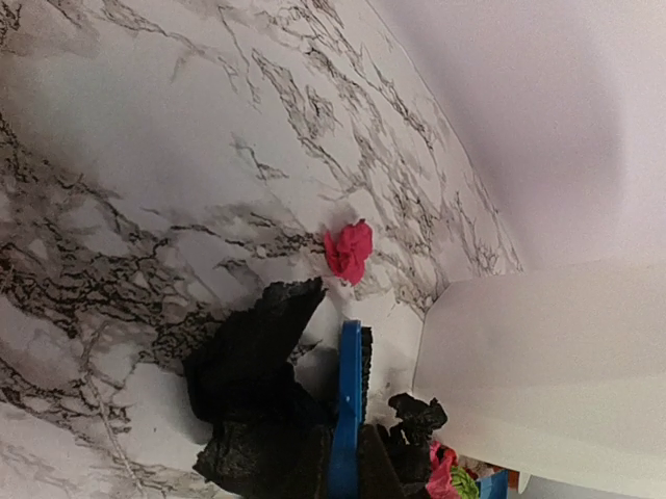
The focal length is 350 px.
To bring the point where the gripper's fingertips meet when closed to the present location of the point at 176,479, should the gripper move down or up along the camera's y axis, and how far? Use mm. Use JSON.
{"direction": "down", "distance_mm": 42}

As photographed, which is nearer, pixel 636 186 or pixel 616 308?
pixel 616 308

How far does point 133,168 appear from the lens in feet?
0.390

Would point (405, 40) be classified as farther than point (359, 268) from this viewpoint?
Yes

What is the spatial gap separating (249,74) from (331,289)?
0.126 m

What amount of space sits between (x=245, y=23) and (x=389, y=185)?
0.150 metres

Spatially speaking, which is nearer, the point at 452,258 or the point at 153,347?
the point at 153,347

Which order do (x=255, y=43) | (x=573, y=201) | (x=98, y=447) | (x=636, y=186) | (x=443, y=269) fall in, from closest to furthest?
1. (x=98, y=447)
2. (x=255, y=43)
3. (x=443, y=269)
4. (x=636, y=186)
5. (x=573, y=201)

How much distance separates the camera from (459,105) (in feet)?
1.209

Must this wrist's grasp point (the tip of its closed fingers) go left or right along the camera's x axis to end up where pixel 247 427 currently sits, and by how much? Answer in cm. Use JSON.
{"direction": "left", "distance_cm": 3.7}

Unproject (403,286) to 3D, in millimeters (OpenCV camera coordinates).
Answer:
(47, 22, 257)

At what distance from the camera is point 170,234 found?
13.0 cm

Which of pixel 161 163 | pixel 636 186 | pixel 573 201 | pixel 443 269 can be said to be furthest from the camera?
pixel 573 201

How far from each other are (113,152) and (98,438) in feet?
0.357

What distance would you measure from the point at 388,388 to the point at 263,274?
130 mm

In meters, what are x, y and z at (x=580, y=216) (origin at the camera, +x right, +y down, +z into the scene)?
(0.366, -0.060, 0.447)

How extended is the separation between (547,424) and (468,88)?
337 millimetres

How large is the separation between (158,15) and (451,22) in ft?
0.907

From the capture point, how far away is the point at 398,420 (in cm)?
23.9

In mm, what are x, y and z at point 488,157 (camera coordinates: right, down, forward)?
(196, -130, 423)

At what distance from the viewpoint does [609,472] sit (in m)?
0.149

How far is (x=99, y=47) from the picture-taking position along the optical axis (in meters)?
0.104

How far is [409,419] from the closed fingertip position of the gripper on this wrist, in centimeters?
11.9

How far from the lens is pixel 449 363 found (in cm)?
24.4

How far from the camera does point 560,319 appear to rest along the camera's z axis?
198 millimetres

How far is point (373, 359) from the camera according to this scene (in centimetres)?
22.3

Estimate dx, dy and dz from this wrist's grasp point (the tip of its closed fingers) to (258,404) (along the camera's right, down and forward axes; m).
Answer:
(-0.034, 0.007, 0.038)
